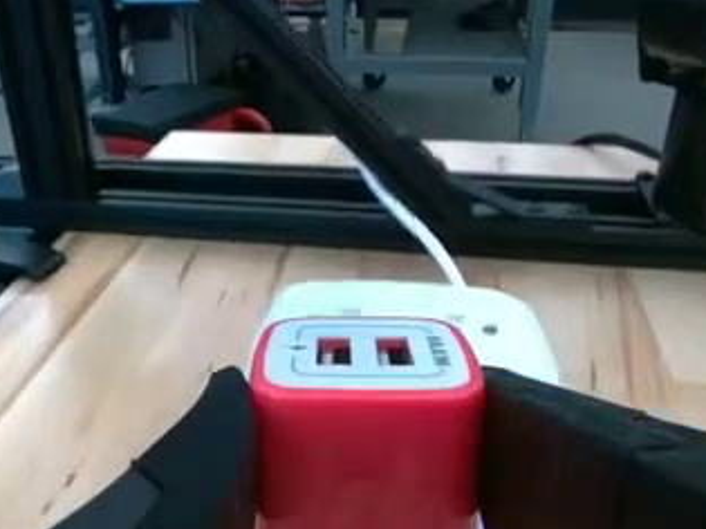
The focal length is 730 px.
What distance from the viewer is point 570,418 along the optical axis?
3.19 inches

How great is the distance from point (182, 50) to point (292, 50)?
1.865 m

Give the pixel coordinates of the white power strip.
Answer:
(507, 337)

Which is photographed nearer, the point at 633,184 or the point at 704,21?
the point at 704,21

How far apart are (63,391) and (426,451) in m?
0.235

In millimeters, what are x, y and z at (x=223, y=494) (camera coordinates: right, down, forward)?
(-12, 22, 67)

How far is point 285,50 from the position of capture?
0.351 metres

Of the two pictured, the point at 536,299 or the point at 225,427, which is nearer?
the point at 225,427

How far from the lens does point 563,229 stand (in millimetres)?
386

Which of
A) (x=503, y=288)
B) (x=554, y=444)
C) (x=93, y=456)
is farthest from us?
(x=503, y=288)

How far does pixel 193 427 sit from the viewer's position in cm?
8.1

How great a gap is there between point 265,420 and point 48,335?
267 mm

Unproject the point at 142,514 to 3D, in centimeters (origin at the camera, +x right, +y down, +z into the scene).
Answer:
(-1.8, 2.2, 6.1)

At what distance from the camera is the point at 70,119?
394 mm

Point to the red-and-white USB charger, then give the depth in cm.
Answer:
[366, 440], 9.1 cm

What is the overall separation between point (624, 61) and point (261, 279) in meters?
3.390

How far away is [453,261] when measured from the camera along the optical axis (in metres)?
0.395

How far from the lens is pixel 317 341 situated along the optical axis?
102 millimetres

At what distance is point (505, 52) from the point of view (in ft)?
8.118
